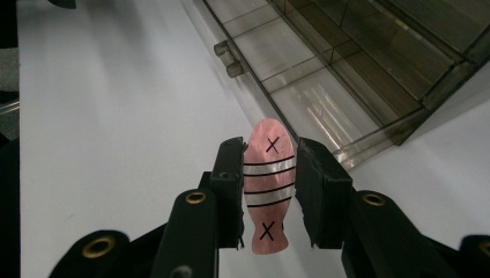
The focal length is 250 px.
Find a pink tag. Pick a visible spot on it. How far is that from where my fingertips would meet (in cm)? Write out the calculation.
Where the fingertips would meet: pixel (264, 153), depth: about 11.2 cm
Pink tag: pixel (269, 159), depth: about 9.2 cm
Forward = object depth - fingertip depth = 9.2 - 11.2 = -2.0 cm
Right of the fingertips: about 0.0 cm
Down from the fingertips: about 0.1 cm
Straight-line distance = sqrt(forward^2 + right^2 + down^2) = sqrt((-2.0)^2 + 0.0^2 + 0.1^2) = 2.0 cm
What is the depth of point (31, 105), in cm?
21.3
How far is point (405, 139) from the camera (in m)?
0.157
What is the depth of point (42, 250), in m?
0.156
